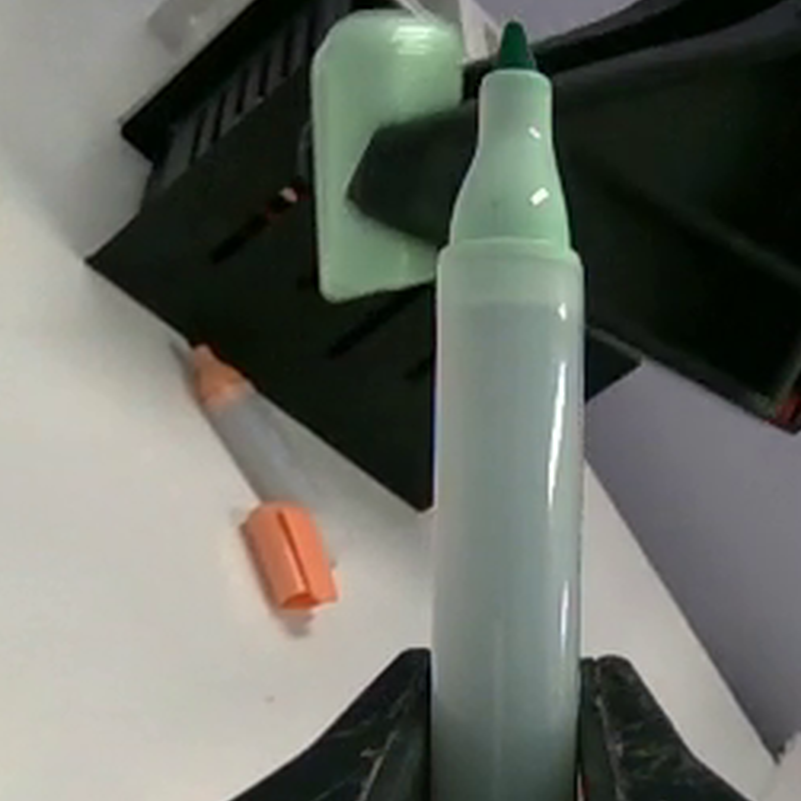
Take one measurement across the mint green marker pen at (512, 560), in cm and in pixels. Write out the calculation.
Real span ~ 1.4 cm
Endpoints: (435, 559), (578, 561)
Span in the image = sqrt((578 - 435)**2 + (561 - 559)**2) = 143 px
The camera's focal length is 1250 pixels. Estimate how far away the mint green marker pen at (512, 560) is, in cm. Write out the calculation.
Depth = focal length * real span / span in the image = 1250 * 1.4 / 143 = 12.2 cm
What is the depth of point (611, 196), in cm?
20.6
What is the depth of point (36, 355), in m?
0.421
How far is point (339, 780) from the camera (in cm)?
10.1
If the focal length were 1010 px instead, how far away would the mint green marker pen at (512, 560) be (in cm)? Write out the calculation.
Depth = focal length * real span / span in the image = 1010 * 1.4 / 143 = 9.9 cm
